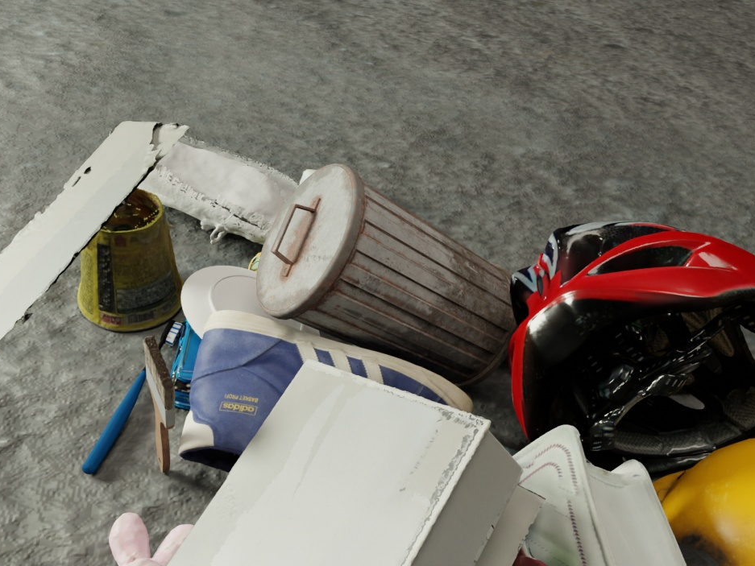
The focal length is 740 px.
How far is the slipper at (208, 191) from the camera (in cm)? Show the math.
Opposite edges: (158, 129), (291, 193)
Real size parallel to the image plane ≈ 16.0 cm
Size in pixels = √((291 − 158)² + (193 − 129)²) = 148 px
Depth = focal length × real size ÷ size in pixels = 740 × 16.0 ÷ 148 = 80.0 cm
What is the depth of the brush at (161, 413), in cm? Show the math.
Opposite edges: (148, 336), (168, 471)
Real size parallel to the image plane ≈ 9.7 cm
Size in pixels = √((168 − 148)² + (471 − 336)²) = 136 px
Depth = focal length × real size ÷ size in pixels = 740 × 9.7 ÷ 136 = 52.8 cm
